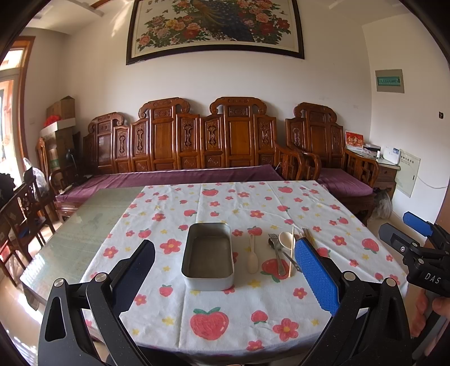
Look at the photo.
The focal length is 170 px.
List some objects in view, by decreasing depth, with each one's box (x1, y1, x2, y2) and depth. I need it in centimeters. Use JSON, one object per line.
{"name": "carved wooden sofa", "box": [56, 97, 304, 216], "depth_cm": 150.8}
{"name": "carved wooden sofa", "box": [286, 102, 379, 225], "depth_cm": 149.7}
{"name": "strawberry print tablecloth", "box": [82, 181, 407, 361], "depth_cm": 30.2}

